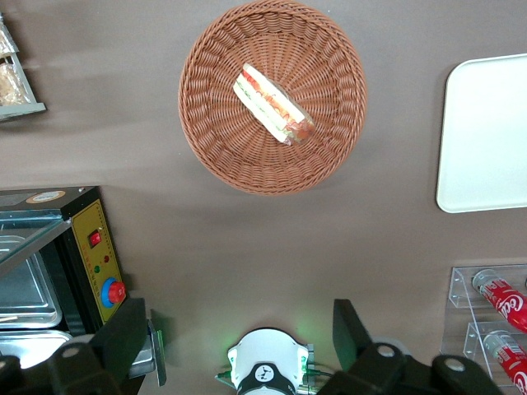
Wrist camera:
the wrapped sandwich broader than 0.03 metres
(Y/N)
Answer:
Y
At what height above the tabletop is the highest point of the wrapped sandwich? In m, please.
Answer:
0.131 metres
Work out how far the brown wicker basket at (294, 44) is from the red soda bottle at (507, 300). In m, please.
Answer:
0.582 metres
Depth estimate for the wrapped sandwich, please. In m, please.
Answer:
0.436 metres
